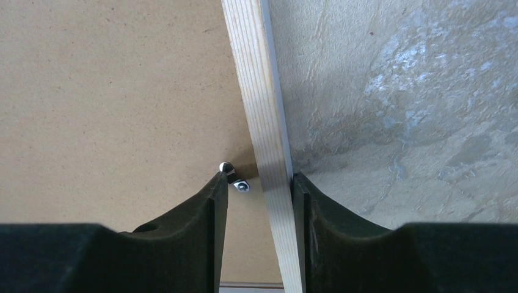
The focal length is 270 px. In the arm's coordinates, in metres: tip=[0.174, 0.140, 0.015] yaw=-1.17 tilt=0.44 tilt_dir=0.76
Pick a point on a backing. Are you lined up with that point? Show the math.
Backing: pixel (110, 91)
Spot straight below the gripper: (261, 178)
Error right in the image ≈ -0.082 m
Error up in the image ≈ 0.045 m
Image right, in the arm's axes = (cos(yaw), sin(yaw)) = (cos(-1.17), sin(-1.17)) = (0.390, -0.921)
Image up, in the arm's axes = (-sin(yaw), cos(yaw)) = (0.921, 0.390)
Move = error right · image right + error up · image up = -0.082 · (0.390, -0.921) + 0.045 · (0.921, 0.390) = (0.009, 0.093) m
Goal = tip + move = (0.174, 0.140) + (0.009, 0.093) = (0.183, 0.233) m
Length of the move = √(0.009² + 0.093²) = 0.093 m
Lined up (within 0.02 m)? 0.093 ≥ 0.02, so no
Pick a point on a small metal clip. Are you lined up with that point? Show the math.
Small metal clip: pixel (235, 180)
Spot straight below the gripper: (261, 178)
Error right in the image ≈ -0.017 m
Error up in the image ≈ -0.008 m
Image right, in the arm's axes = (cos(yaw), sin(yaw)) = (cos(-1.17), sin(-1.17)) = (0.390, -0.921)
Image up, in the arm's axes = (-sin(yaw), cos(yaw)) = (0.921, 0.390)
Move = error right · image right + error up · image up = -0.017 · (0.390, -0.921) + (-0.008) · (0.921, 0.390) = (-0.014, 0.013) m
Goal = tip + move = (0.174, 0.140) + (-0.014, 0.013) = (0.160, 0.153) m
Length of the move = √((-0.014)² + 0.013²) = 0.019 m
Lined up (within 0.02 m)? 0.019 < 0.02, so yes
